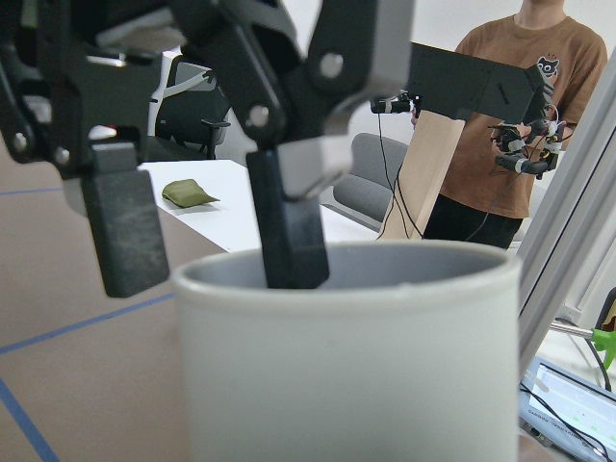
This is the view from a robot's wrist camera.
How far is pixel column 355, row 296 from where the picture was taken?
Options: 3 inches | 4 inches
4 inches
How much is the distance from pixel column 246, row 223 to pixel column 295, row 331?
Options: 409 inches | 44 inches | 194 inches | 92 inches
44 inches
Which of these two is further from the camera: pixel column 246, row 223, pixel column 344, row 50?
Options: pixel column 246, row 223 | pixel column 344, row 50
pixel column 246, row 223
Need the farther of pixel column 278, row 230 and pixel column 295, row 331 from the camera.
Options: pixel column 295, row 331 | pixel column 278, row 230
pixel column 278, row 230
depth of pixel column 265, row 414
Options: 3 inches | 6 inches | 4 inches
4 inches
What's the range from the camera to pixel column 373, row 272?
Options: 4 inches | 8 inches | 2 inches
8 inches
